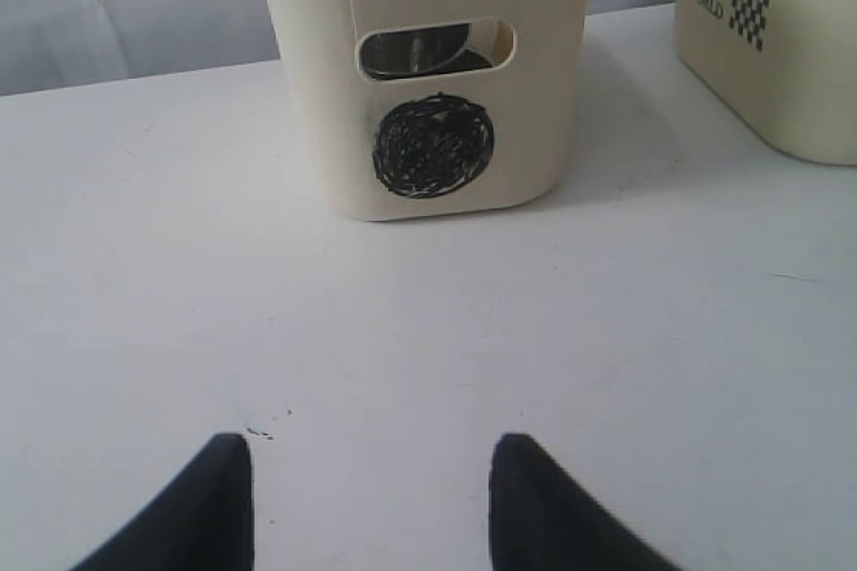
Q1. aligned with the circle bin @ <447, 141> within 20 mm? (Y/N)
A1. N

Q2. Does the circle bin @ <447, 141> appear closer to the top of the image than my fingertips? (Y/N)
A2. Y

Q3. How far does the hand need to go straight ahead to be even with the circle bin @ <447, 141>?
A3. About 307 mm

